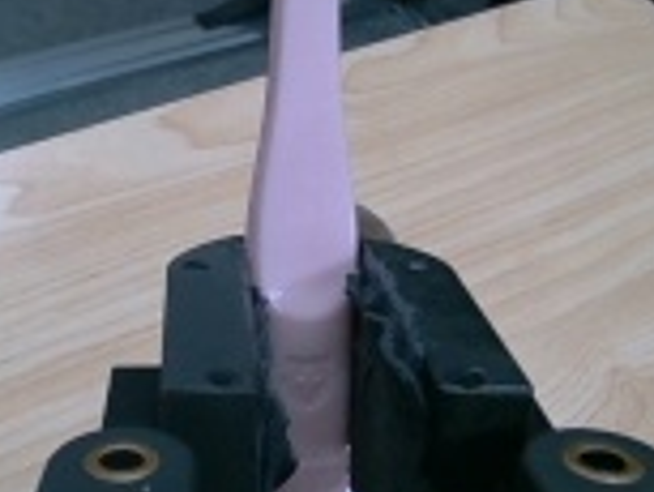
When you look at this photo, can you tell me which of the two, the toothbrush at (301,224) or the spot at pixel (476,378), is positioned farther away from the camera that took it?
the toothbrush at (301,224)
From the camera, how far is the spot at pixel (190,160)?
34.7 cm
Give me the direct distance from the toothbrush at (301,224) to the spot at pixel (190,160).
25.0 cm
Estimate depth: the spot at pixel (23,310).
28.4 cm
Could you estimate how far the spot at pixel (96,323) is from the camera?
28.9 cm
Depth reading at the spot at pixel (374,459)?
9.3 cm
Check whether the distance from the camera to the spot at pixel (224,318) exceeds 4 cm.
yes
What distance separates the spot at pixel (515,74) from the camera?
44.0 cm
